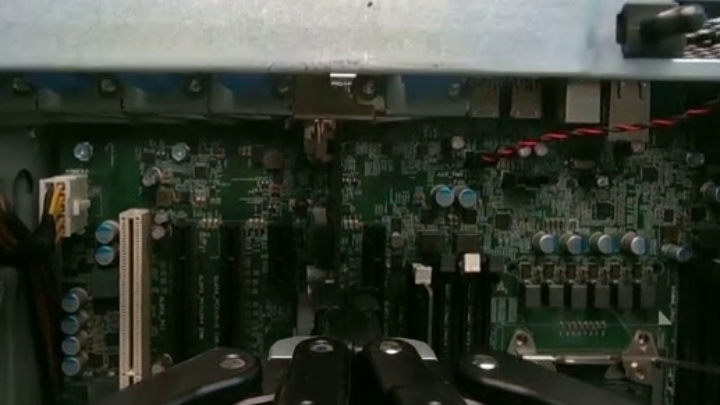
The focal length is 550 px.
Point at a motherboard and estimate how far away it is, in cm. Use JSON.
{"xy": [241, 233], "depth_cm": 23.5}
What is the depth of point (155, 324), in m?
0.238
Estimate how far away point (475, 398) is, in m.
0.098
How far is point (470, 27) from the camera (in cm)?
8.9
